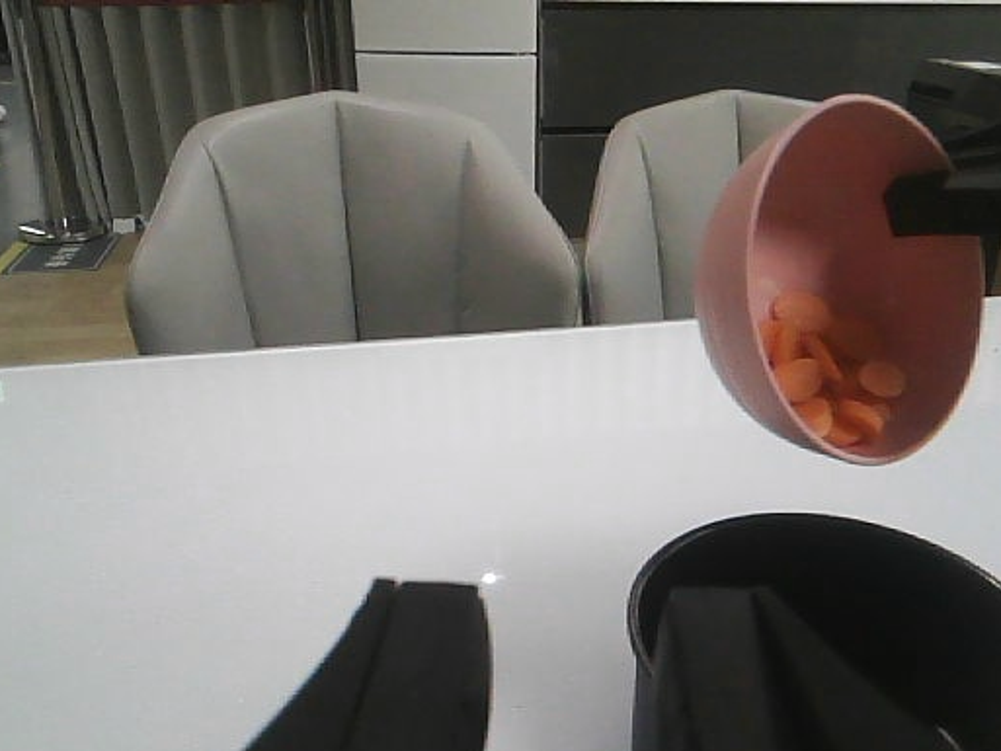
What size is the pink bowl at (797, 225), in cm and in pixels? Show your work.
Actual span: about 13.2 cm
Opposite edges: (791, 439), (901, 110)
Apparent span = sqrt((901 - 791)^2 + (439 - 110)^2) = 347 px
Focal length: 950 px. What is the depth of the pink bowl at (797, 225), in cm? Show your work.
Depth = focal length * actual span / apparent span = 950 * 13.2 / 347 = 36.1 cm
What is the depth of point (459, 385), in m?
0.799
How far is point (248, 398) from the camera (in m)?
0.766
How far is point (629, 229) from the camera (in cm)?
113.6
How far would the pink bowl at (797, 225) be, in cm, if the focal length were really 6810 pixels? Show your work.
Depth = focal length * actual span / apparent span = 6810 * 13.2 / 347 = 259.1 cm
